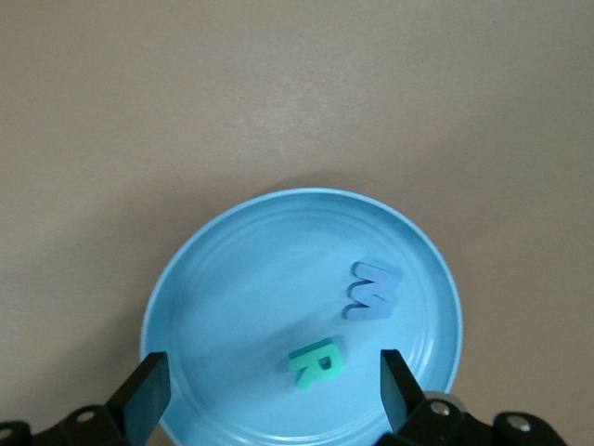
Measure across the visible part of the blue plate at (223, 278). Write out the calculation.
Real span: about 19.3 cm
Edges: (144, 317), (461, 317)
Span in pixels = 461 - 144 = 317 px
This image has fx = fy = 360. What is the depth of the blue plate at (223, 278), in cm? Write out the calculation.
Depth = focal length * real span / span in pixels = 360 * 19.3 / 317 = 21.9 cm
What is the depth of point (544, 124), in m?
0.244
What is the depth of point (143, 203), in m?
0.219
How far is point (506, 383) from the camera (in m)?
0.271
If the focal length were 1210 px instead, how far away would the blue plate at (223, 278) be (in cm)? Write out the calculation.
Depth = focal length * real span / span in pixels = 1210 * 19.3 / 317 = 73.7 cm
